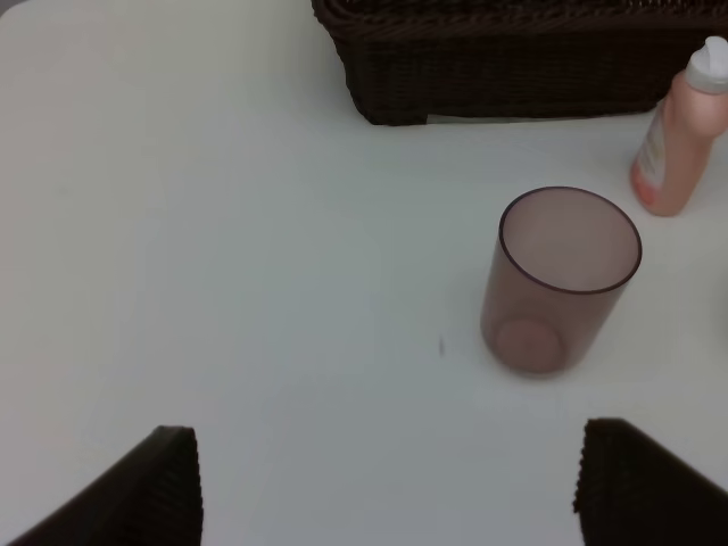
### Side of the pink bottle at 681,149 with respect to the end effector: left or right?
It's right for the pink bottle at 681,149.

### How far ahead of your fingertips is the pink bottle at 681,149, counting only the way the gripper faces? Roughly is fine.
Estimated 33 cm.

